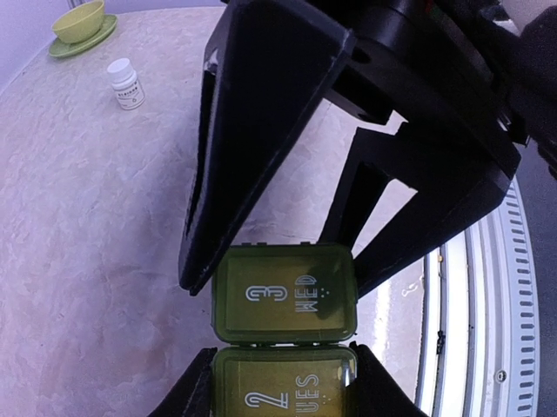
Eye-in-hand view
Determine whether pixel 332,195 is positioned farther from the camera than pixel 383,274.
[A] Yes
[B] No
[A]
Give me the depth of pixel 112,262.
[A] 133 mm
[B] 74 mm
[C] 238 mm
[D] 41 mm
[C]
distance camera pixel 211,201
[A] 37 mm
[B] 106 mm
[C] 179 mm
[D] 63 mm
[D]
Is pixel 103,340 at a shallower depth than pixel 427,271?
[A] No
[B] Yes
[B]
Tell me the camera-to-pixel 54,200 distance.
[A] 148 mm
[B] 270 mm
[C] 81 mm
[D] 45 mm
[B]
